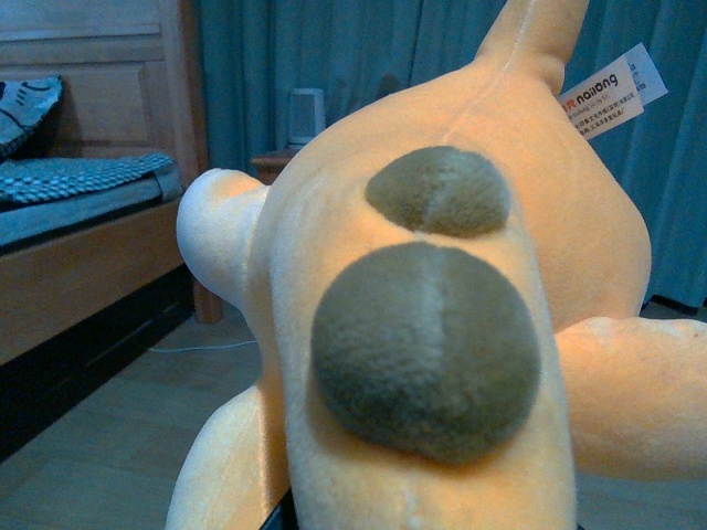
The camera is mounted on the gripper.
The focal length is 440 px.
Prompt: What is the true 3D distance from the plush toy at (443, 331) to the spot at (146, 107)? No need to be exact.
Response: About 120cm

Prompt: what is distance between the spot at (589, 367) and the spot at (120, 51)
No need to be exact.
Response: About 122cm

Prompt: Compared with the spot at (148, 69), is the spot at (403, 258) closer to the camera? True or false?
Response: True

Prompt: Now determine: the spot at (589, 367) or the spot at (444, 172), which is farther from the camera?
Response: The spot at (589, 367)

Prompt: Next, the distance between the spot at (444, 172) and the spot at (328, 263). No need to be exact.
Response: About 2cm

Prompt: whats closer to the camera the spot at (146, 107) or the plush toy at (443, 331)
Response: The plush toy at (443, 331)

Prompt: Along the viewing direction, how far away is the spot at (328, 263)? No need to be exact.
Response: About 6cm

